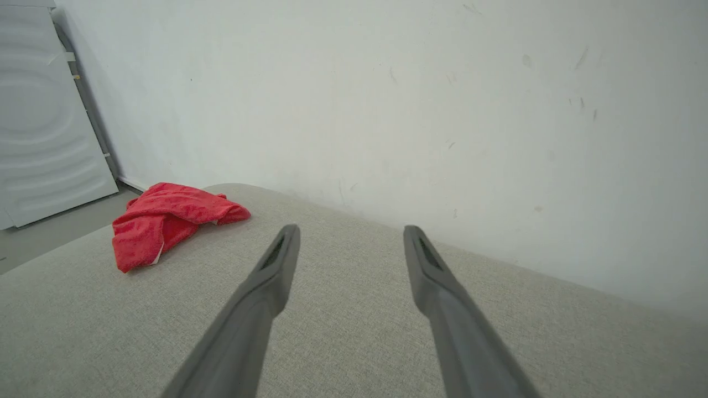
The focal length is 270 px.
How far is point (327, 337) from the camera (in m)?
0.257
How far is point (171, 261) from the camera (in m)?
0.358
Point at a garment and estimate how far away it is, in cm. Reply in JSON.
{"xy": [166, 214], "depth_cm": 38.5}
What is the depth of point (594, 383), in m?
0.223
